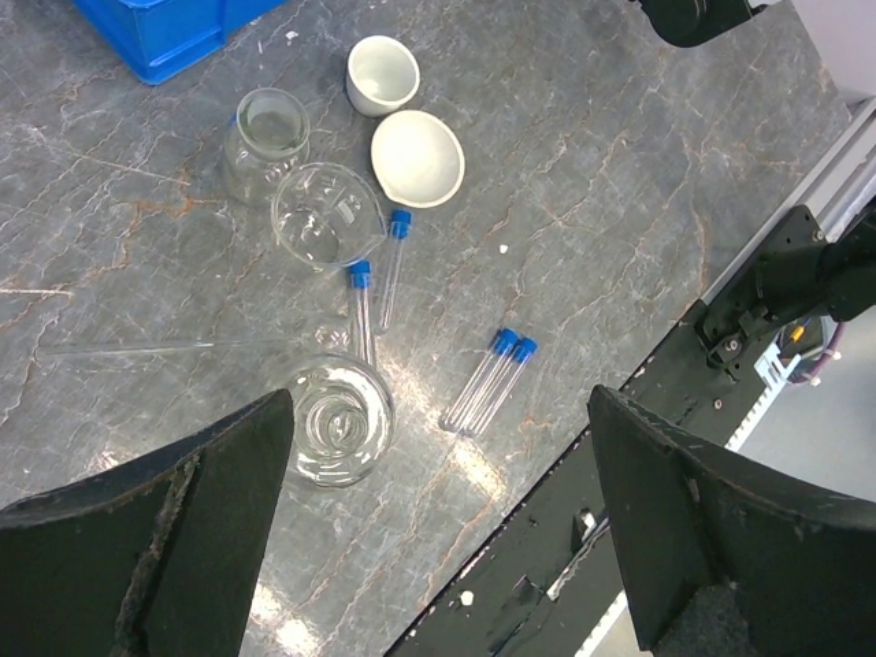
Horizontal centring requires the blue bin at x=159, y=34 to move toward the right.
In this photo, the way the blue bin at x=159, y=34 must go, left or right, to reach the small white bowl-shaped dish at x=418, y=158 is right.
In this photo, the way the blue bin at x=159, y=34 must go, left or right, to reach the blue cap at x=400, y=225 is right.
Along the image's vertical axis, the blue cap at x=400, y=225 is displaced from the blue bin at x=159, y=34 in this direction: down.
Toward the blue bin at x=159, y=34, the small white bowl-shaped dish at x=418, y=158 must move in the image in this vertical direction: up.
